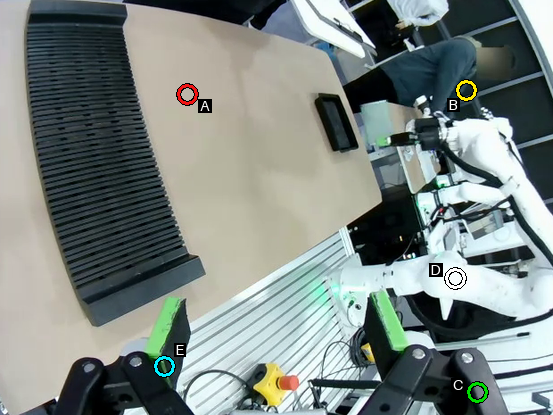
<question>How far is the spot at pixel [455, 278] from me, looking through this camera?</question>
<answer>80.1 centimeters</answer>
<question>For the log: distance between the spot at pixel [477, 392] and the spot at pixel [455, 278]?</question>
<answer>85.8 centimeters</answer>
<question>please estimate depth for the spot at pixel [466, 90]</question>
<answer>394.2 centimeters</answer>
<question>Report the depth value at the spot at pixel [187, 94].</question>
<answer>57.3 centimeters</answer>
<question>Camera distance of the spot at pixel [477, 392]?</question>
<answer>7.7 centimeters</answer>
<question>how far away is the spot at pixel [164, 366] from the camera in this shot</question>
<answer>10.1 centimeters</answer>
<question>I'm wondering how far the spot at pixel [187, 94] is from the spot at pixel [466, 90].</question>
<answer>471.6 centimeters</answer>
